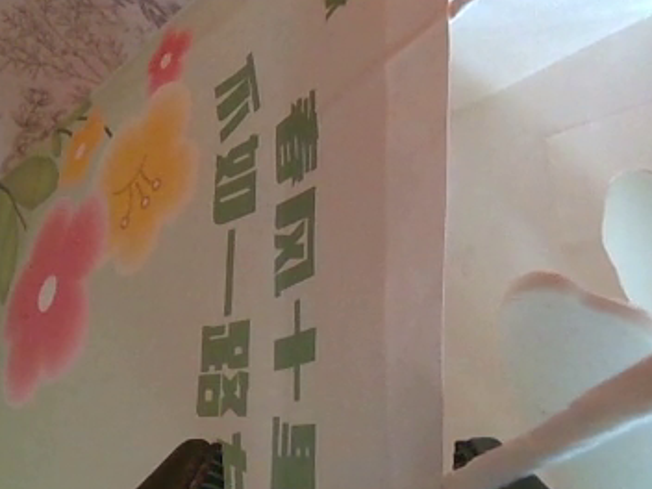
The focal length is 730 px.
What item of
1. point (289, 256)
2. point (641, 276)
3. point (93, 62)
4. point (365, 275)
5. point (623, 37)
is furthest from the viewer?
point (93, 62)

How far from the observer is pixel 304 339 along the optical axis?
0.435 ft

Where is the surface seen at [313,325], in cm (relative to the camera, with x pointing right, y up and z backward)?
(-0.2, -1.4, -13.1)

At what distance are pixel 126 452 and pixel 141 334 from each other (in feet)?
0.093

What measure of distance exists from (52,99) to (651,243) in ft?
0.937

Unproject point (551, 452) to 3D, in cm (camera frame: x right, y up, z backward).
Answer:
(2.7, -2.5, -8.6)

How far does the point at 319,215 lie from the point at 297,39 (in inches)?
1.82

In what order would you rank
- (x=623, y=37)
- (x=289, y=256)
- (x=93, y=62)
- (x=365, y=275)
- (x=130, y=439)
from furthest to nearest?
(x=93, y=62) → (x=623, y=37) → (x=130, y=439) → (x=289, y=256) → (x=365, y=275)

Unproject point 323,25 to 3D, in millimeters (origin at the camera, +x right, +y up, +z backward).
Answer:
(-1, 47, -153)

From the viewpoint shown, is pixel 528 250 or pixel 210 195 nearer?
pixel 210 195

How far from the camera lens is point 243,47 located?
179mm

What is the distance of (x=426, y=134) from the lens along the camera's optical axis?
0.119 metres

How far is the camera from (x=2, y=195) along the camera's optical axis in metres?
0.310

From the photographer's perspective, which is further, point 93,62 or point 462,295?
point 93,62

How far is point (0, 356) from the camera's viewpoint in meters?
0.243

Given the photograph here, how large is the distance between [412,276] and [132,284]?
102mm

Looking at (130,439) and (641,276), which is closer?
(130,439)

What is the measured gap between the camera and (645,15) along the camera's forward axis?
212 millimetres

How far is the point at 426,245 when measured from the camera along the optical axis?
0.113 m

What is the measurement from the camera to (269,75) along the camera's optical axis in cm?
16.6

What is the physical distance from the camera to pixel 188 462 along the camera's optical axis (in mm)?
83

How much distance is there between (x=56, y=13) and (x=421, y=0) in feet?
0.981

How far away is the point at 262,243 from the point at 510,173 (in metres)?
0.113
